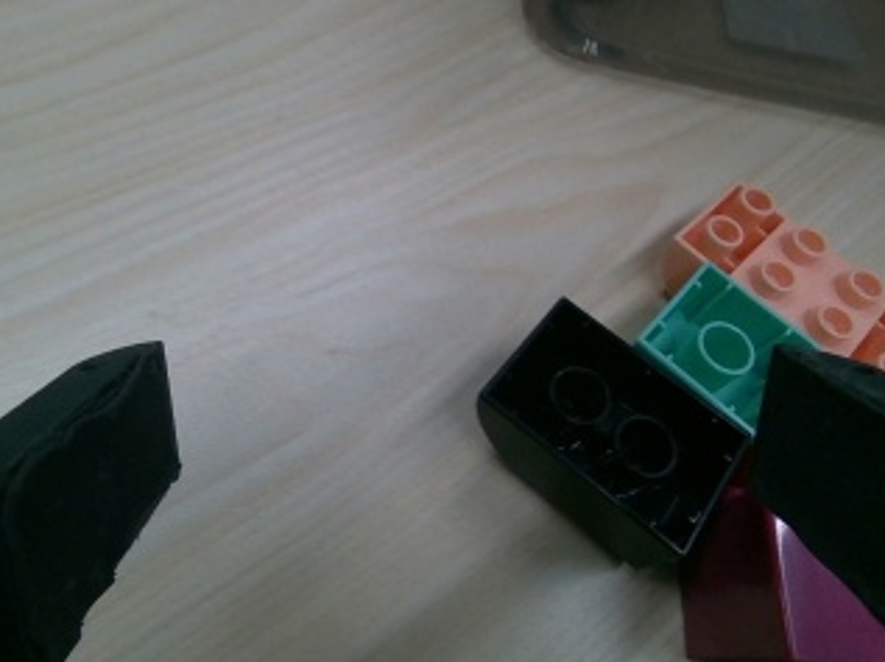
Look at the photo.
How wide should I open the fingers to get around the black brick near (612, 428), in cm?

4.8 cm

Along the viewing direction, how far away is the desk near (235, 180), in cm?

16.7 cm

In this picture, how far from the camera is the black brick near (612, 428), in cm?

12.3 cm

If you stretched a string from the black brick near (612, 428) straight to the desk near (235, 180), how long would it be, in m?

0.117 m

